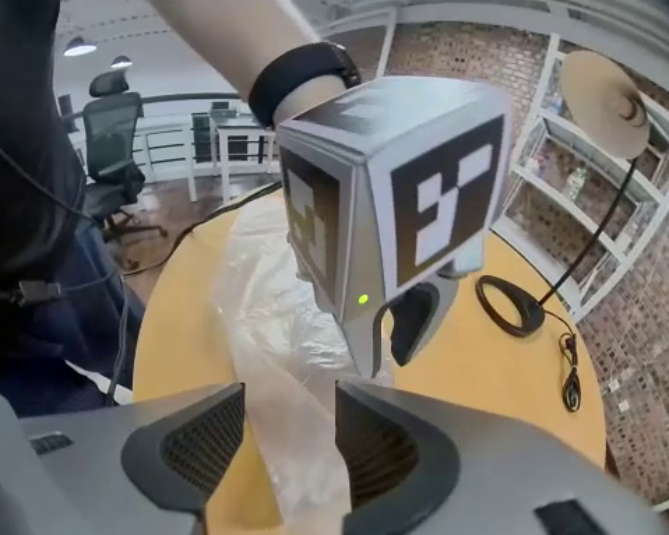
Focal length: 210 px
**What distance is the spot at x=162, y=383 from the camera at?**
0.134 metres

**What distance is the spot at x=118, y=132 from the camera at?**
0.716 metres

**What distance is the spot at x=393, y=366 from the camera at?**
0.220 metres

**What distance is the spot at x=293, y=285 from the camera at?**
0.269 metres

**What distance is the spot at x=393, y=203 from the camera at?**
0.064 metres

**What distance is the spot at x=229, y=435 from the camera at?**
0.065 metres

